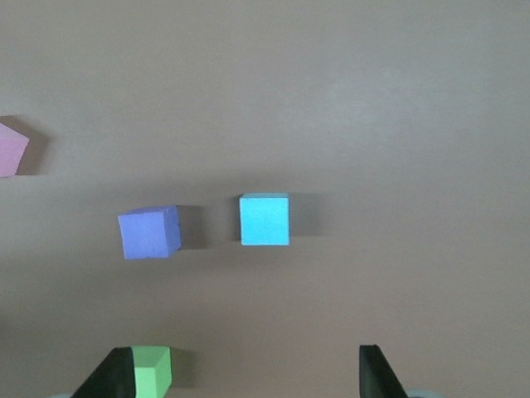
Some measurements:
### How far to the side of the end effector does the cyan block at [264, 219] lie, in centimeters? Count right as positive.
0.3

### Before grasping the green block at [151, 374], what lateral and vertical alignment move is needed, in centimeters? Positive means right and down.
[-15.0, 19.9]

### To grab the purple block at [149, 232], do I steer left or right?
left

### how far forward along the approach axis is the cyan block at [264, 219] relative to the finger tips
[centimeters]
31.1

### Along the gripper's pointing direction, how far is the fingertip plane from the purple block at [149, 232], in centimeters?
31.9

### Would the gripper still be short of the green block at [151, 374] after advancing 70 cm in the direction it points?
no

